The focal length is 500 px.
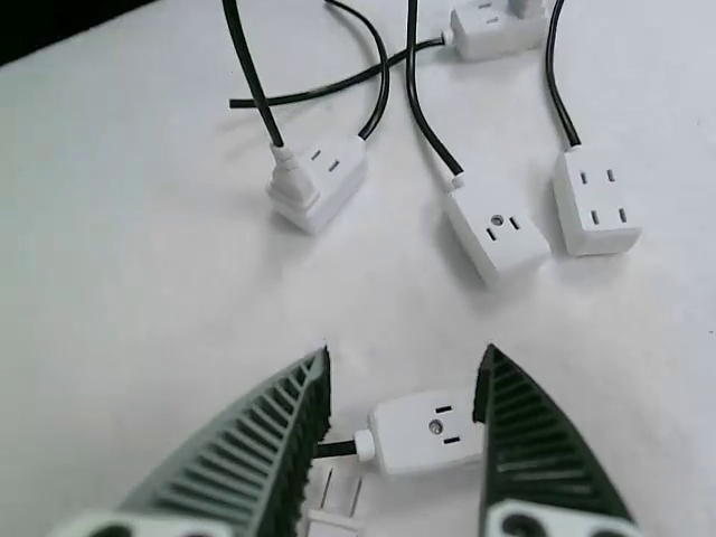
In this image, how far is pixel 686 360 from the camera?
222 mm

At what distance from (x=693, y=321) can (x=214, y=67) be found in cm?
29.3

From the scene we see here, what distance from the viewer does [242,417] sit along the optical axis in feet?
0.326

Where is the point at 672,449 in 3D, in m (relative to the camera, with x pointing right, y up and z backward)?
(0.130, -0.075, -0.209)

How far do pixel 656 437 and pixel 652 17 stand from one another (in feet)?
0.763

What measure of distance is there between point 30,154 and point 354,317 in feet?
0.723

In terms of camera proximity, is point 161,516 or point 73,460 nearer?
point 161,516

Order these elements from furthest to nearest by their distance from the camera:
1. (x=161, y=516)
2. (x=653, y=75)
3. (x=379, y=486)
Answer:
1. (x=653, y=75)
2. (x=379, y=486)
3. (x=161, y=516)

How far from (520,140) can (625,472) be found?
0.165 metres

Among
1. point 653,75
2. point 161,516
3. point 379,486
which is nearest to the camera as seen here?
point 161,516

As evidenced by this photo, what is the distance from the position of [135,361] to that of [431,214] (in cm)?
16.2

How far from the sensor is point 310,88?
0.296 m

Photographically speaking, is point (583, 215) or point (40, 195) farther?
point (40, 195)

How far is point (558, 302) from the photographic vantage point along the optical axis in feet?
0.774

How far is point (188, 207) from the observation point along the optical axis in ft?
0.902

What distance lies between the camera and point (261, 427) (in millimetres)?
97

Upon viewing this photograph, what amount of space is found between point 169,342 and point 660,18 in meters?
0.322

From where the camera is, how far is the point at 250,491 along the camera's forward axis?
0.083 m

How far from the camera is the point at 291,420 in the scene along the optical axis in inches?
3.92

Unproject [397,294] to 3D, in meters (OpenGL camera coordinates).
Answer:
(0.018, -0.013, -0.244)

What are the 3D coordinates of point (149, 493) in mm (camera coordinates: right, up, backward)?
(-34, -36, -81)

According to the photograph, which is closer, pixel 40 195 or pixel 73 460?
pixel 73 460

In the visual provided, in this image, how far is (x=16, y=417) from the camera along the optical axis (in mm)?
240
